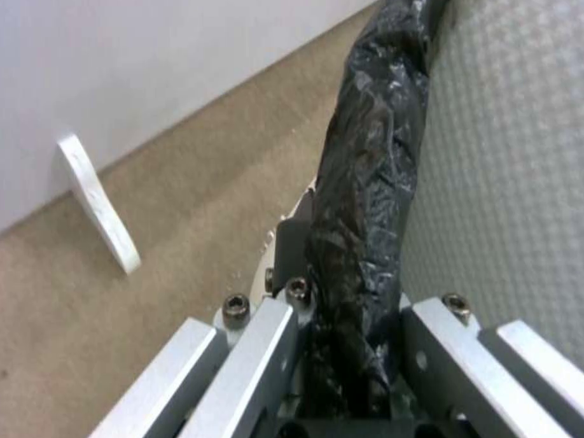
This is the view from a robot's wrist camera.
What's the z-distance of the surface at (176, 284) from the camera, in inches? About 19.6 inches.
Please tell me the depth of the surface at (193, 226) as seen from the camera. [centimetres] About 54.3 centimetres.
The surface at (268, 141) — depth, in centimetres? About 67.0 centimetres.
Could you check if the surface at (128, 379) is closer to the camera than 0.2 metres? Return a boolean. False
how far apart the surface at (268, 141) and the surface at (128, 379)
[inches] About 16.4 inches.
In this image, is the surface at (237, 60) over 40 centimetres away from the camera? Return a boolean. True
